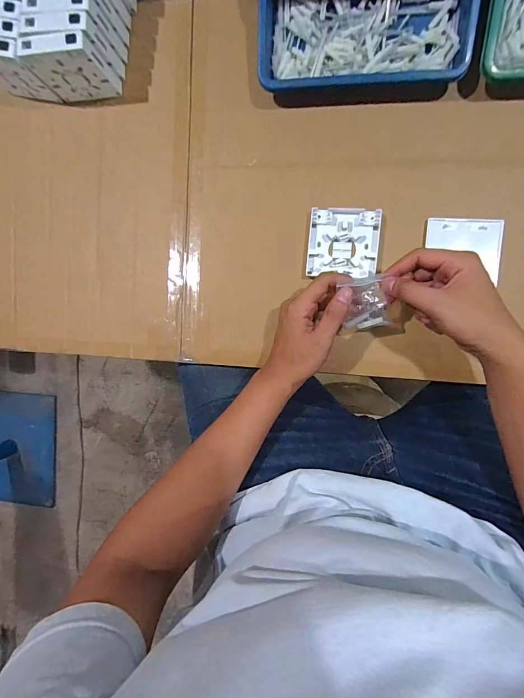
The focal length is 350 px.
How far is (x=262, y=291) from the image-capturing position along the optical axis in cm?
47.1

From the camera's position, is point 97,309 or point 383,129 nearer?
point 383,129

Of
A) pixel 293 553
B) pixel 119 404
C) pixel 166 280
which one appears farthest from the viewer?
pixel 119 404

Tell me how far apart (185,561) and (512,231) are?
540 mm

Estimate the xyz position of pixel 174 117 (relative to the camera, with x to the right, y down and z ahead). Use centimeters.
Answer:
(-11.9, -31.8, 47.5)

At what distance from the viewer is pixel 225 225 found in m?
0.471

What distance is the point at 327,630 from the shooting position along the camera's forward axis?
8.29 inches

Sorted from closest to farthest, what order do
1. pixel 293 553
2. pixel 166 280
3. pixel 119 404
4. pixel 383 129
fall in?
pixel 293 553 → pixel 383 129 → pixel 166 280 → pixel 119 404

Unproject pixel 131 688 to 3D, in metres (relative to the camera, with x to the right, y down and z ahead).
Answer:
(-0.076, 0.198, 0.203)

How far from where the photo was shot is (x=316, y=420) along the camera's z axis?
448 mm

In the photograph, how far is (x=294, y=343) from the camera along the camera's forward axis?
390mm

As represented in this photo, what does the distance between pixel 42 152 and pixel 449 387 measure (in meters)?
0.671

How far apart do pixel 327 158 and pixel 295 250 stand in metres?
0.117

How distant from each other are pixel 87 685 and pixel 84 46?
0.607 metres

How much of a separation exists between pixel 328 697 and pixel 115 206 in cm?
56.0

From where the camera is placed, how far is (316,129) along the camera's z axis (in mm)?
432

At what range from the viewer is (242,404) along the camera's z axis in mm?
401

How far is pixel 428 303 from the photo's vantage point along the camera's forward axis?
33.9 centimetres

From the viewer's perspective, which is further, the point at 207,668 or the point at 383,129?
the point at 383,129

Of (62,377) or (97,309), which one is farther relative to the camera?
(62,377)

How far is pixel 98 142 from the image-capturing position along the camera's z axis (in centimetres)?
49.8

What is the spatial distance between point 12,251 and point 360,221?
50.9 centimetres

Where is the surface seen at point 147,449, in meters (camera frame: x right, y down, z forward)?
(-0.429, 0.379, 1.303)
